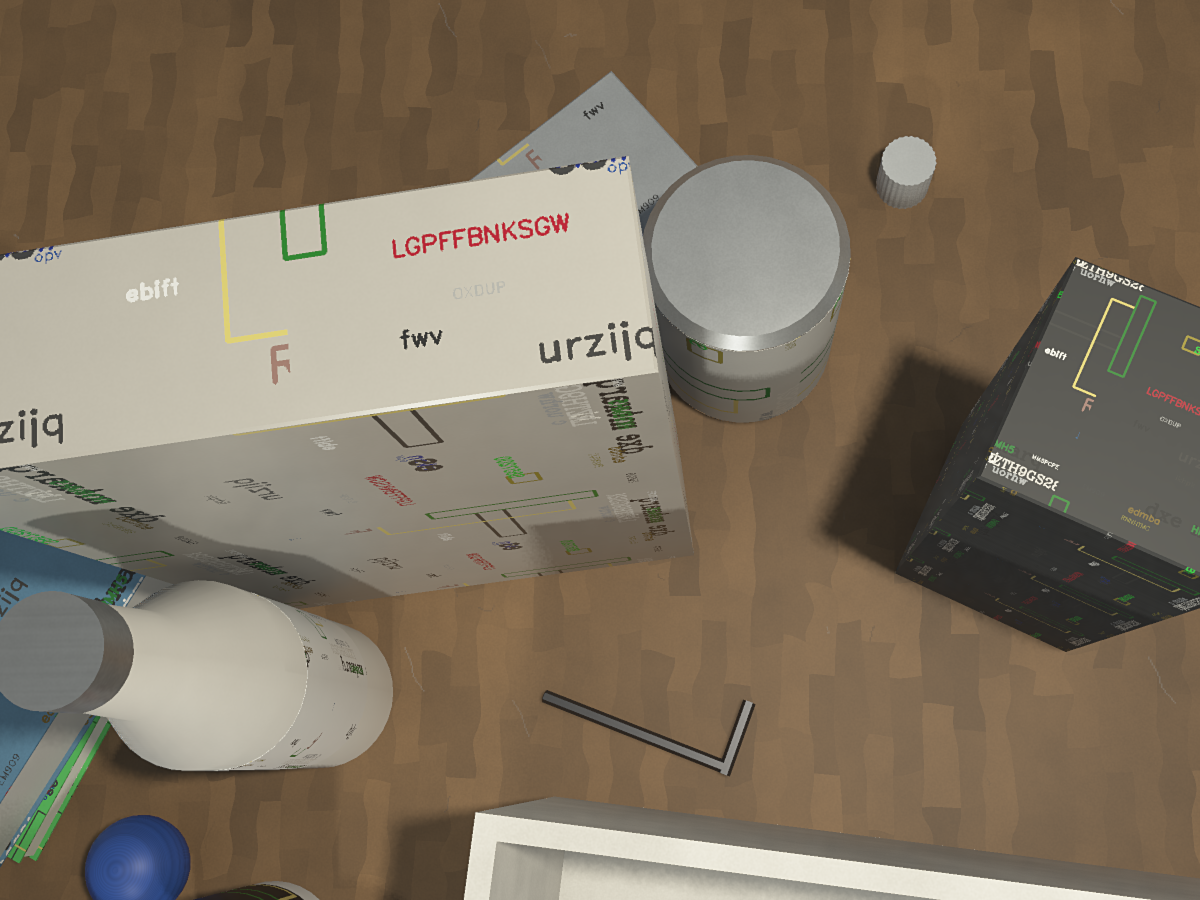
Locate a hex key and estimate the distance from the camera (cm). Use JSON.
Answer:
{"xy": [659, 739], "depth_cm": 53.5}

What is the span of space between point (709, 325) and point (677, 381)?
0.084 metres

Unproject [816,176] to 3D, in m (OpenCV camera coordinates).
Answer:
(0.096, -0.121, 0.588)

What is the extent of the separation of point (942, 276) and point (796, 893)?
26.3 centimetres

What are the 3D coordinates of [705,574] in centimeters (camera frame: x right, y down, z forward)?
(4.4, 5.2, 55.3)

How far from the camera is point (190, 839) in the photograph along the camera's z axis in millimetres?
549

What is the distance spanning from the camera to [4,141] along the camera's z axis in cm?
63.2

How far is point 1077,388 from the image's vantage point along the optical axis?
0.362 meters

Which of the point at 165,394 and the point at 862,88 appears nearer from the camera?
the point at 165,394

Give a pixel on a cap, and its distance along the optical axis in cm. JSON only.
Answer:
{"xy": [905, 172], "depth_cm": 55.8}

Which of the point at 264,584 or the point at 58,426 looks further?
the point at 264,584

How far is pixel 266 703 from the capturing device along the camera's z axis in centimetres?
41.4

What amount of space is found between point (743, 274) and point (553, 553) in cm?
12.9

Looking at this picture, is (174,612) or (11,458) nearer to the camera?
(11,458)

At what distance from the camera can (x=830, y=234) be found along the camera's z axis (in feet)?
1.526

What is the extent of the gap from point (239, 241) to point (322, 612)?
0.931 ft

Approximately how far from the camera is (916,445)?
0.556m

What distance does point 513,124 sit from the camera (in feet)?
1.995

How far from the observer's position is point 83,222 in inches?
24.35
